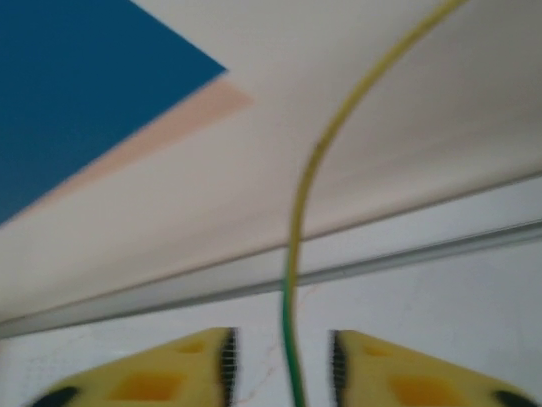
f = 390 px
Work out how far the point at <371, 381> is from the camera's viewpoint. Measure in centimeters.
About 6.6 centimeters.
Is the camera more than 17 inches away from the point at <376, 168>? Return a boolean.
false
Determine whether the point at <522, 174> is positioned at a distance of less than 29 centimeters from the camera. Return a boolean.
true
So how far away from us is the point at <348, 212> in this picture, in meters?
Looks like 0.220 meters.
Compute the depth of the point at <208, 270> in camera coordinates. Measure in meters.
Somewhere near 0.299 meters.
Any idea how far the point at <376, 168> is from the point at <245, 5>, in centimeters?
About 10.2 centimeters, straight-line.
